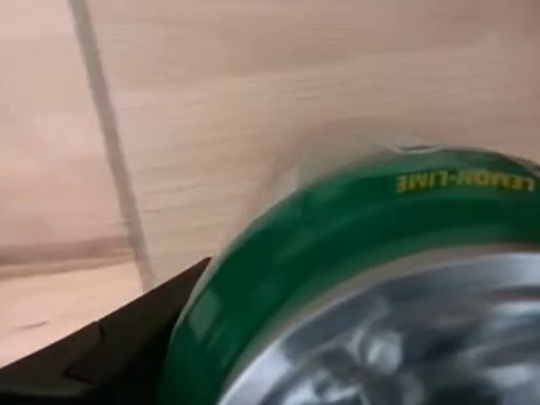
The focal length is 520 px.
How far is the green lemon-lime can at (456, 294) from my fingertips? 55 mm from the fingertips.
